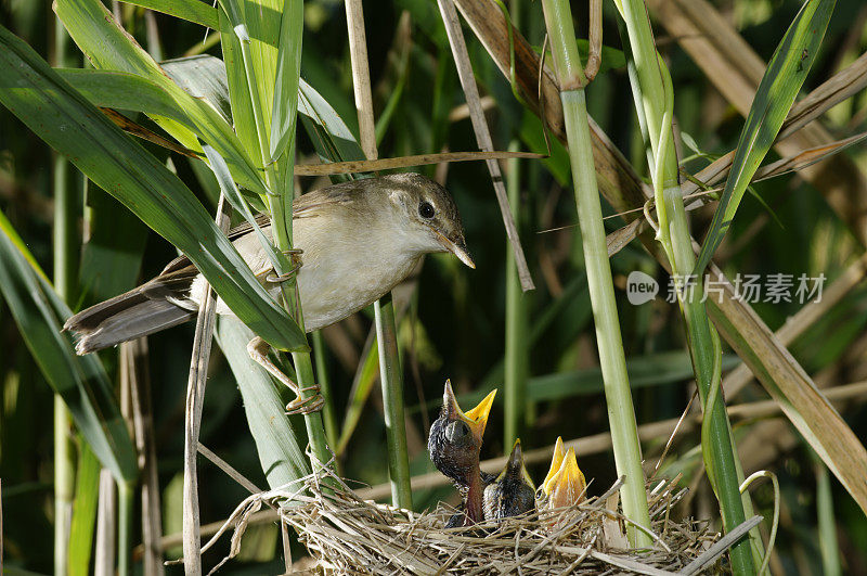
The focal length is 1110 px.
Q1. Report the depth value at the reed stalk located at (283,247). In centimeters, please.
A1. 33.5 cm.

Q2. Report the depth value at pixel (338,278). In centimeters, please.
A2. 40.4 cm.

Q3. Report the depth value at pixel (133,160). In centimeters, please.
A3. 29.9 cm.

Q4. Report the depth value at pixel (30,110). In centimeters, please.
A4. 28.8 cm.

